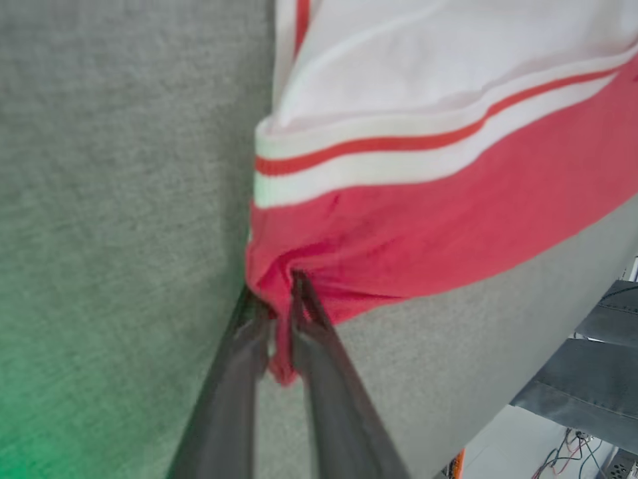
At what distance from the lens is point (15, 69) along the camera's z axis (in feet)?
0.179

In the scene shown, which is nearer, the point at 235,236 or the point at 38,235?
the point at 38,235

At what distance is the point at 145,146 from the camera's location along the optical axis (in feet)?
0.224

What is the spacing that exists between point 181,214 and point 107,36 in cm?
4.0

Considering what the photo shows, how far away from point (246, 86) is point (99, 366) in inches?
2.97

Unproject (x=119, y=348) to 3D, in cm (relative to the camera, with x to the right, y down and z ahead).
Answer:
(-4.8, 2.6, 7.4)

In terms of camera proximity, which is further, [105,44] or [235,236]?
[235,236]

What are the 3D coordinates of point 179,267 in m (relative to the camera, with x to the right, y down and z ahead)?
(-0.034, 0.007, 0.078)

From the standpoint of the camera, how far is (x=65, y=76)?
59 mm

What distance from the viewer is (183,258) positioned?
0.256ft

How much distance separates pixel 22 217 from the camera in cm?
6.0

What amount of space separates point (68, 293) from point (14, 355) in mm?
18

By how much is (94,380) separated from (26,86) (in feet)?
0.216

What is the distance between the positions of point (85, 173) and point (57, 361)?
0.143 ft

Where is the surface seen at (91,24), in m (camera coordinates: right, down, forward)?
(-0.046, -0.044, 0.059)

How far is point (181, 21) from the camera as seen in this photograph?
6.7cm

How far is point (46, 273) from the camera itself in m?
0.064

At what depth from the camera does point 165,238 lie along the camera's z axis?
0.246 ft

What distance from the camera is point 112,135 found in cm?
6.5
